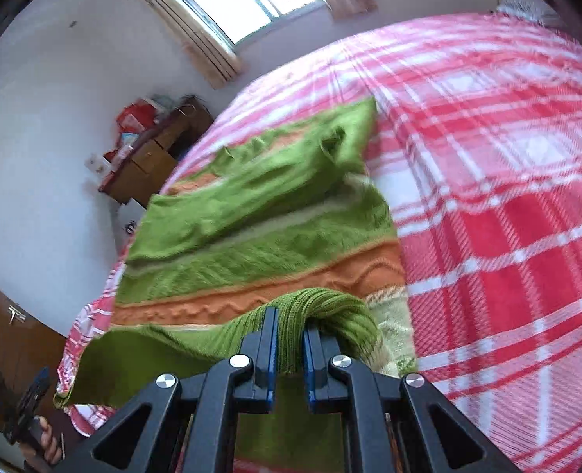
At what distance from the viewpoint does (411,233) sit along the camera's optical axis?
137 millimetres

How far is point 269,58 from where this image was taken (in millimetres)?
1667

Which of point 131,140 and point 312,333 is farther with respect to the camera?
point 131,140

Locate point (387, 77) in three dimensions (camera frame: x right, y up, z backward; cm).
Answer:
(15.7, 26.2, -30.9)

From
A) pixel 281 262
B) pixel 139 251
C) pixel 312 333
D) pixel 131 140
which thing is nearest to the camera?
pixel 312 333

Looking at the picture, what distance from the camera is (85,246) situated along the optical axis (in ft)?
4.424

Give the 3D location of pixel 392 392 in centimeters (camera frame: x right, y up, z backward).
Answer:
(3.4, -5.0, -6.1)

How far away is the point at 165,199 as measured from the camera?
389 millimetres

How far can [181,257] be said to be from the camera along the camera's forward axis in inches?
10.37

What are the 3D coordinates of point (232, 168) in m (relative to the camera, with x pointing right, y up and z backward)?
(-0.093, 0.109, -0.367)

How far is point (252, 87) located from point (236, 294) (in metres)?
1.178

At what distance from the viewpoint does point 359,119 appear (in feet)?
0.710

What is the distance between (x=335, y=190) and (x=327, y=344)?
124 millimetres

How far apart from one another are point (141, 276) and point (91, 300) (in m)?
1.653

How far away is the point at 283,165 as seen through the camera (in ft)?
0.796

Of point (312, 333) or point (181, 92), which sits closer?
point (312, 333)

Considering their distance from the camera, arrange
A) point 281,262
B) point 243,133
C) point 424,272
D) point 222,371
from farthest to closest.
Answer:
point 243,133 → point 281,262 → point 424,272 → point 222,371

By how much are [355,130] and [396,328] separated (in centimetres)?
17.0

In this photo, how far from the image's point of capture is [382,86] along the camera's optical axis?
0.912ft

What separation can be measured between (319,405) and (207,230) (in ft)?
0.704

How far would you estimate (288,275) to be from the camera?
0.537ft

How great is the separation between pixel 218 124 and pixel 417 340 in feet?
2.814

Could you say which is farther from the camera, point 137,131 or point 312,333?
point 137,131
